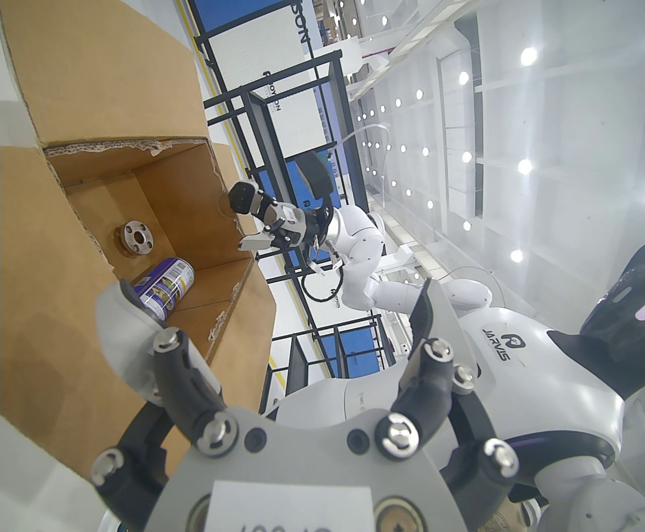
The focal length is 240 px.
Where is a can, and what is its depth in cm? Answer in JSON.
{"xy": [162, 287], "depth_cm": 35.0}
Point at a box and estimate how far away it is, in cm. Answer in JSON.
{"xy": [122, 148], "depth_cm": 22.1}
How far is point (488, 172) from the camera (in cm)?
435.3
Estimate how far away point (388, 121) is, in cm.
603.3
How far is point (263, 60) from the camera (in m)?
2.426
